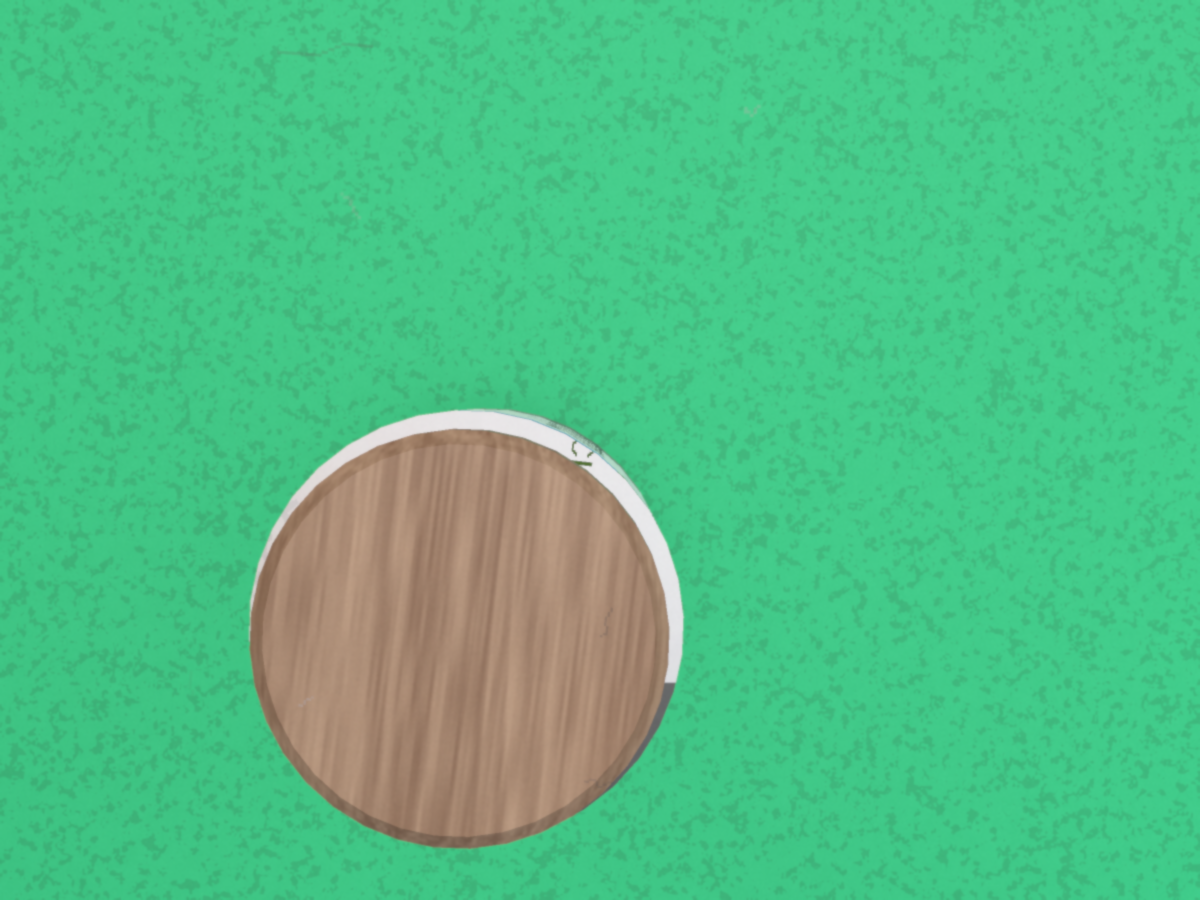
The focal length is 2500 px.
Seen from the camera, the jar @ (465, 627) lies at a depth of 34.3 cm.
Seen from the camera, point (424, 570) lies at a depth of 34.3 cm.
Seen from the camera, point (157, 519) lies at a depth of 45.6 cm.
Seen from the camera, point (494, 719) lies at a depth of 34.4 cm.
Seen from the camera, point (1145, 381) lies at a depth of 45.6 cm.
